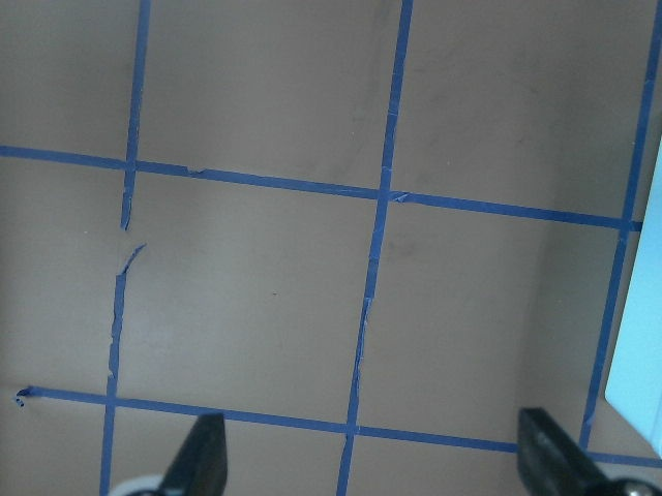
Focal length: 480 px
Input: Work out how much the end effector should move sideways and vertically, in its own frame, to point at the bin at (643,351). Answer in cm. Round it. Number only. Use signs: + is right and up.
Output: [27, -6]
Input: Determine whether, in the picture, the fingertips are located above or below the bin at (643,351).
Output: below
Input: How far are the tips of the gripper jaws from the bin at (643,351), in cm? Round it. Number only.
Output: 38
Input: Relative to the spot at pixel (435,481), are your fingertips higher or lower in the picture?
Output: higher
